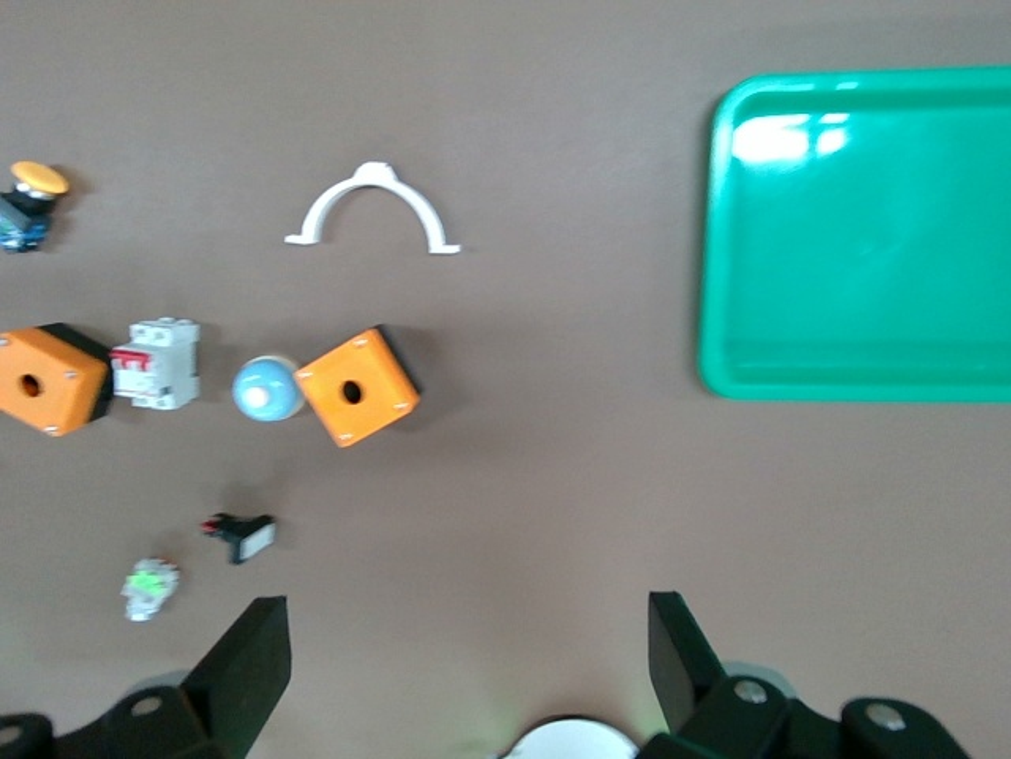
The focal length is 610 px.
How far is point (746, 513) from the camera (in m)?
0.59
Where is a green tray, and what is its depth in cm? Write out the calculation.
Location: (858, 277)
Edge pixels: (855, 73), (855, 399)
Span in pixels = 399 - 73 = 326 px
Physical span ≈ 26.2 cm
Depth = focal length * physical span / span in pixels = 610 * 26.2 / 326 = 49.0 cm
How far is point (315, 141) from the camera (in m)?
0.53
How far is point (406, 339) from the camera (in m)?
0.57
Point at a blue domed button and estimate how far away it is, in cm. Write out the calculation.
Location: (264, 388)
Edge pixels: (259, 358), (273, 421)
Span in pixels = sqrt((273 - 259)^2 + (421 - 358)^2) = 65 px
Physical span ≈ 6.0 cm
Depth = focal length * physical span / span in pixels = 610 * 6.0 / 65 = 56.3 cm
